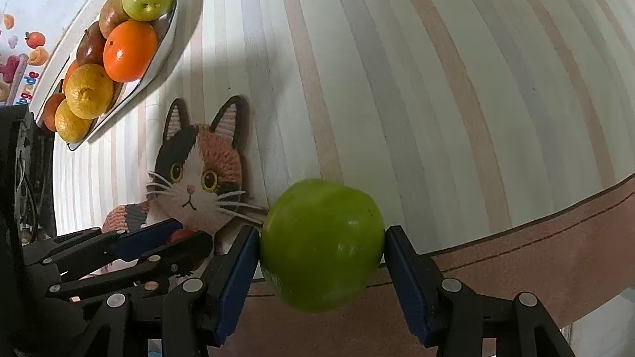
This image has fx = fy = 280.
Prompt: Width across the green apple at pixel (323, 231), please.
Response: 5.0 cm

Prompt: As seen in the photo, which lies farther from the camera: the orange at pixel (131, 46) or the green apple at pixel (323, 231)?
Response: The orange

